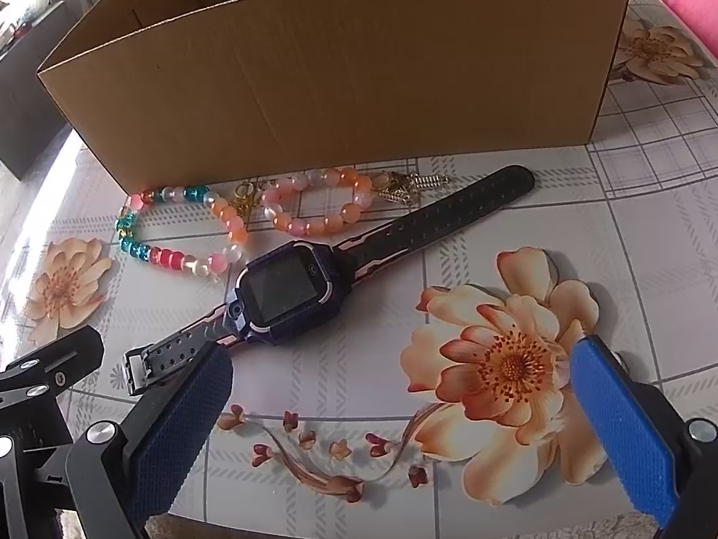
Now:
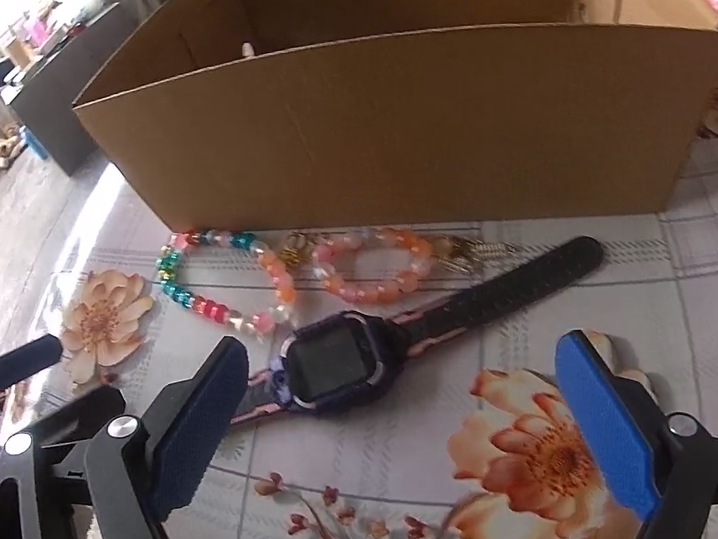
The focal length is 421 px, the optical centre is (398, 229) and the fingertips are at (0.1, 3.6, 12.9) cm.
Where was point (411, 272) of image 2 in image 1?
[353, 204]
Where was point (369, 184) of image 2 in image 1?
[312, 126]
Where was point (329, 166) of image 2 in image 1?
[275, 110]
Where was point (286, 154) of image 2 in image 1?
[236, 101]
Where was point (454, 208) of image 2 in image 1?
[392, 145]
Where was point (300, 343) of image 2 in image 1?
[253, 274]
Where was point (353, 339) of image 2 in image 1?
[303, 266]
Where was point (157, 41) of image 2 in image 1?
[112, 16]
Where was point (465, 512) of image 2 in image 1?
[423, 423]
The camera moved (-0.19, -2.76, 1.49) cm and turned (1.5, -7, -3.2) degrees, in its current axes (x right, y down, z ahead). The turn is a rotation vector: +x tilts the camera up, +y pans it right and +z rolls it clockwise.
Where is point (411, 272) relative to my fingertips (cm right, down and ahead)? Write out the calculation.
Match in image 1: (353, 204)
Lens distortion: small
Without the rotation = (353, 204) rotated by (-1.5, 7, 3.2) degrees = (406, 214)
Disparity in y = 214 - 272 = -58 px
Pixels from centre = 214 - 229 = -15 px
Depth = (focal length * move down - pixels from centre * move ahead) / disparity = (421 * (-2.76) - (-15) * 1.49) / (-58) = (-1161.96 - (-22.35)) / (-58) = -1139.61 / (-58) = 19.6 cm
Right of the camera = (x - centre x) * depth / focal length = (411 - 398) * 19.6 / 421 = 0.6 cm
Down from the camera = (y - centre y) * depth / focal length = (272 - 229) * 19.6 / 421 = 2.0 cm
Offset = (right, down, depth) - fingertips = (0.6, 2.0, 19.6) - (0.1, 3.6, 12.9) = (0.5, -1.6, 6.7) cm
Between the fingers? no
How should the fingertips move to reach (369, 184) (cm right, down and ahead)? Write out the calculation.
Match in image 1: (312, 126)
Lens distortion: too large to triangulate
Estimated depth ≈ 19.4 cm
Right of the camera = (x - centre x) * depth / focal length = (369 - 398) * 19.4 / 421 = -1.3 cm
Down from the camera = (y - centre y) * depth / focal length = (184 - 229) * 19.4 / 421 = -2.1 cm
Offset = (right, down, depth) - fingertips = (-1.3, -2.1, 19.4) - (0.1, 3.6, 12.9) = (-1.4, -5.7, 6.5) cm
Between the fingers? no
